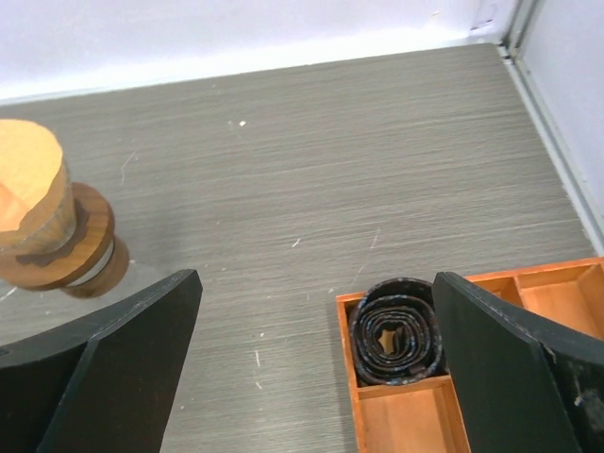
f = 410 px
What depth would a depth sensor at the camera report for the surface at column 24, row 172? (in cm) 30.3 centimeters
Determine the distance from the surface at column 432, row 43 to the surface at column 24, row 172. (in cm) 58.1 centimeters
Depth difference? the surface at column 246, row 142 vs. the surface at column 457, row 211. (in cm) 9.2 centimeters
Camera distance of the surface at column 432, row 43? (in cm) 63.5 centimeters
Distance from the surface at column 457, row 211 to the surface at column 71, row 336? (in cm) 45.6 centimeters
